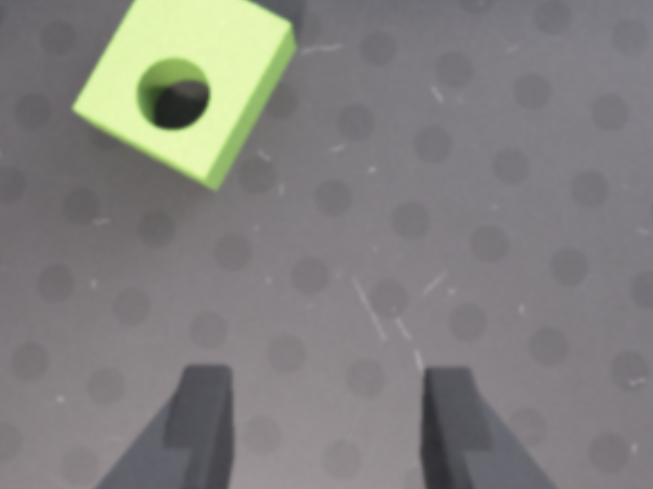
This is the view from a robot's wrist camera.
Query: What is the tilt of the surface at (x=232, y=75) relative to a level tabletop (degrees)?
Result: 0
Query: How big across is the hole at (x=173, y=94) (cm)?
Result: 2.7
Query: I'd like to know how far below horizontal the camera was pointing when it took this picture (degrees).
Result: 85
